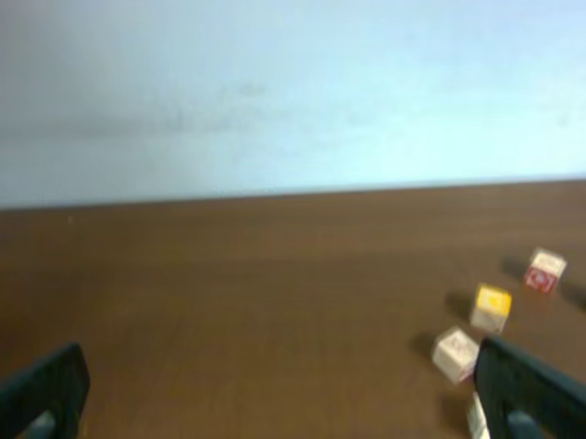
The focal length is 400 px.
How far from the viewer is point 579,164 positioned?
2.092 feet

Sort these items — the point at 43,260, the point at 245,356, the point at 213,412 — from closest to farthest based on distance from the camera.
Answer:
the point at 213,412 → the point at 245,356 → the point at 43,260

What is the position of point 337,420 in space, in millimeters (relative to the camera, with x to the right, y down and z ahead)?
(40, 183, 360)

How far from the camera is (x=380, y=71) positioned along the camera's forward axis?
542 mm

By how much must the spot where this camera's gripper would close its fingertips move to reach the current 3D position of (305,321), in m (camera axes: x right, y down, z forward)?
(0.017, 0.081, 0.354)

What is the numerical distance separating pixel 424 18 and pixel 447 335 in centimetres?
38.7

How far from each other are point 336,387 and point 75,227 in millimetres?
470

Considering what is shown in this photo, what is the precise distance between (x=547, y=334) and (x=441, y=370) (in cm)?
12.8

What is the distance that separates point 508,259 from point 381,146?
237 mm

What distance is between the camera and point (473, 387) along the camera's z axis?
379 millimetres

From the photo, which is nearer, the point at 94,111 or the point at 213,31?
the point at 213,31

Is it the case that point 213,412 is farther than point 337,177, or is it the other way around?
point 337,177

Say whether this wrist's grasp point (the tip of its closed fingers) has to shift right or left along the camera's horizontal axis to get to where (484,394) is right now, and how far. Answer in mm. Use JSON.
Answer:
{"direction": "right", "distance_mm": 48}

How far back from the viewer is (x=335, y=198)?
0.636 metres

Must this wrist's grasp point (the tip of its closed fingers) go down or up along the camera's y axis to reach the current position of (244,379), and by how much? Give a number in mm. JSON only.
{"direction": "down", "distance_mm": 127}

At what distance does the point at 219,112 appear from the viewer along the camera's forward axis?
57.3 cm

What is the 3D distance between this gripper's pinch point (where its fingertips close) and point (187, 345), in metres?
0.369

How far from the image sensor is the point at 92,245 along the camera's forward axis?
0.573m

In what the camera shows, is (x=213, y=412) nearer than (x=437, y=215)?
Yes

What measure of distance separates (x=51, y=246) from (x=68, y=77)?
24.5 centimetres

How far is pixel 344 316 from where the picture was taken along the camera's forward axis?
453 millimetres

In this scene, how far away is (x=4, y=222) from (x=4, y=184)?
6.4cm

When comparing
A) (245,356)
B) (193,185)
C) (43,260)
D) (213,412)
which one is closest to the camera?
(213,412)

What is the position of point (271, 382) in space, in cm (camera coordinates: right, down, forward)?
(-2.1, 16.2, 39.2)

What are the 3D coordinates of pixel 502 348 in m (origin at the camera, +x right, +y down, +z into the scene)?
(0.046, 0.028, 0.087)

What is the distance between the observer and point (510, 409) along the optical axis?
0.266ft

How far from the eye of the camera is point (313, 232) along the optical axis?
1.877 feet
